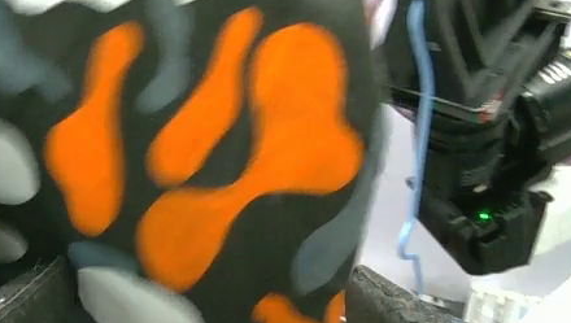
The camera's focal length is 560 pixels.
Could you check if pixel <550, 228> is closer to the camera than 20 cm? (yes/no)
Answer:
no
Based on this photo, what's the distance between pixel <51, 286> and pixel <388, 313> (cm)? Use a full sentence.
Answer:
The actual distance between pixel <51, 286> and pixel <388, 313> is close to 7.5 cm.
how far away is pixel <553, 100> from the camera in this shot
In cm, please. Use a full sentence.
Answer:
In this image, the depth of pixel <553, 100> is roughly 38.1 cm.
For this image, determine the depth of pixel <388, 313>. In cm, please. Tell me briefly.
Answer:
From the lens, pixel <388, 313> is about 11.3 cm away.
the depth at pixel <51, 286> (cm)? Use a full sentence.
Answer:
The distance from the camera to pixel <51, 286> comes out to 12.3 cm.
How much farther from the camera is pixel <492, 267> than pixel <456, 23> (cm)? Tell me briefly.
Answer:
Relative to pixel <456, 23>, pixel <492, 267> is further back by 13.3 cm.
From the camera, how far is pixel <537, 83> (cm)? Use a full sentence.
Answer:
From the viewpoint of this photo, pixel <537, 83> is 38.5 cm away.
